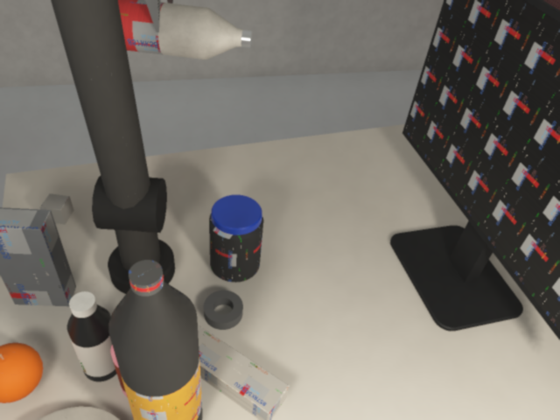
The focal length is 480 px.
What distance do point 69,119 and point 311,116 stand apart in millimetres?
1348

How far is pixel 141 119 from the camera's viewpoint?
267.2 centimetres

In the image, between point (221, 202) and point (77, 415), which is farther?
point (221, 202)

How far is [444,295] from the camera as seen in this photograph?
32.78 inches

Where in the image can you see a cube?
(59, 207)

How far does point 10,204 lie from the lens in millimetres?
914

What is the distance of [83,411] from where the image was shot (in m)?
0.627

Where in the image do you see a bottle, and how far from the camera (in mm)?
(157, 347), 459 mm

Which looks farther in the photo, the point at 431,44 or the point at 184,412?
the point at 431,44

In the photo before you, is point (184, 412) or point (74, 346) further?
point (74, 346)

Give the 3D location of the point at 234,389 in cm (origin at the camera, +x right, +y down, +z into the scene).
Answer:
(-6.1, 24.3, 65.0)

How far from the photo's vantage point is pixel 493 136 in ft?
2.384

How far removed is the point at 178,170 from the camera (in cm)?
102.8

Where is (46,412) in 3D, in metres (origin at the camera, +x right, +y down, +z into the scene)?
(-0.312, 0.271, 0.643)

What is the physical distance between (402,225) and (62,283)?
626mm

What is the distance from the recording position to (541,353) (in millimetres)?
776

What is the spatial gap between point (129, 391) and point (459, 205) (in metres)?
0.599

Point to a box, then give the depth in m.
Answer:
(240, 377), 0.663 m

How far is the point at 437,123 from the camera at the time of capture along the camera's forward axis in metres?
0.862

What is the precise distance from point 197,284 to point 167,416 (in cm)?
28.6
